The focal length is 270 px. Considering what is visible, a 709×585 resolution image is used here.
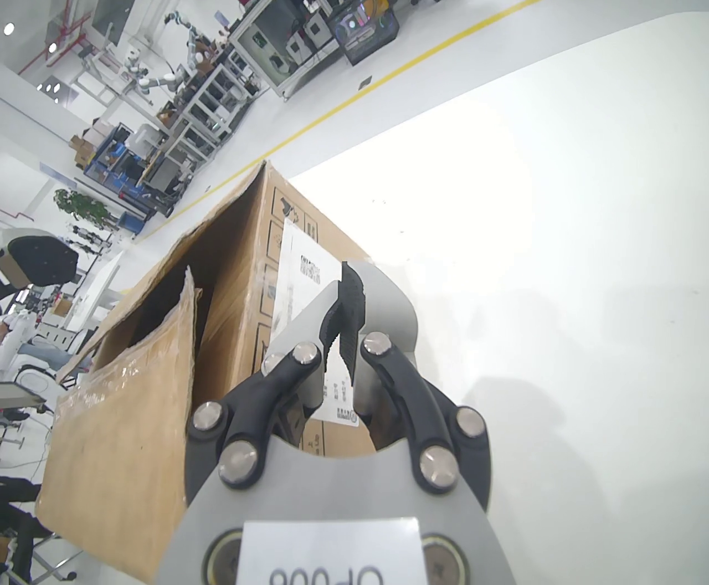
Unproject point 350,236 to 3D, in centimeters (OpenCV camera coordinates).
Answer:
(0.8, -6.4, 35.6)

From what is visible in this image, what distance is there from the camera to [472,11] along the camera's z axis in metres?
1.608

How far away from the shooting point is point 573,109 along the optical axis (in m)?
0.232

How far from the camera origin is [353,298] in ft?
0.356

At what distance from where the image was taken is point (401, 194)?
331mm

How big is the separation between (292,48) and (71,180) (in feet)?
14.379

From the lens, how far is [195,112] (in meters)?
4.002

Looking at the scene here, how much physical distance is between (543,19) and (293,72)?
2617 mm

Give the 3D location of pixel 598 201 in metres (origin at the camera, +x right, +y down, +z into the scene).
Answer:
(0.196, -0.064, 0.188)

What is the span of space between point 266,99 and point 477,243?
4.639m

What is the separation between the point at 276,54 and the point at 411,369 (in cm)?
387.9

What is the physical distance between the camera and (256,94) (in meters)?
4.185

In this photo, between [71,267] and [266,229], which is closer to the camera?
[266,229]

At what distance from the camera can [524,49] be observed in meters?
1.178

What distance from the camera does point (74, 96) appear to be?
4.194 meters

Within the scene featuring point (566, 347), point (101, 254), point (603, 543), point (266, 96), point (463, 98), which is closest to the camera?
point (603, 543)

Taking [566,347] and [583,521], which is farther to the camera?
[566,347]

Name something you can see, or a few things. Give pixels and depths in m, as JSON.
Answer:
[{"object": "white table", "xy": [555, 220], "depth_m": 0.204}]
